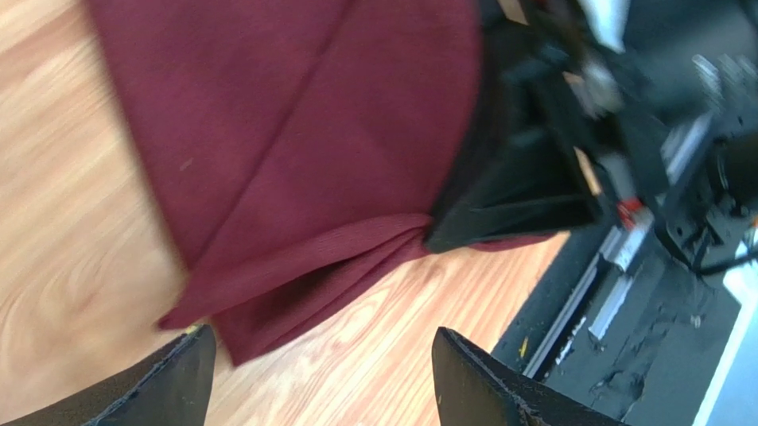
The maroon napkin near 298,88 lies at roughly 27.1 centimeters from the camera.
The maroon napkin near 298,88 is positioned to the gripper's left.
